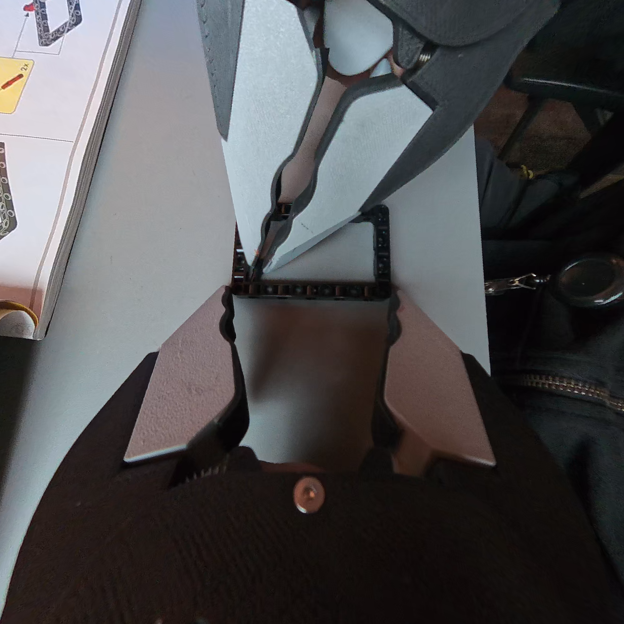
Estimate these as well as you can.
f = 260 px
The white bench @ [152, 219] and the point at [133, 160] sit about 4.4 centimeters from each other.
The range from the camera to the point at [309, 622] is 3.7 centimeters.
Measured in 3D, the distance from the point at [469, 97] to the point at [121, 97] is 21.1 centimeters.
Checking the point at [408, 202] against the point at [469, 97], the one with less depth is the point at [469, 97].
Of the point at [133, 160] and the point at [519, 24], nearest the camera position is the point at [519, 24].
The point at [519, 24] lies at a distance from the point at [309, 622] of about 13.8 centimeters.
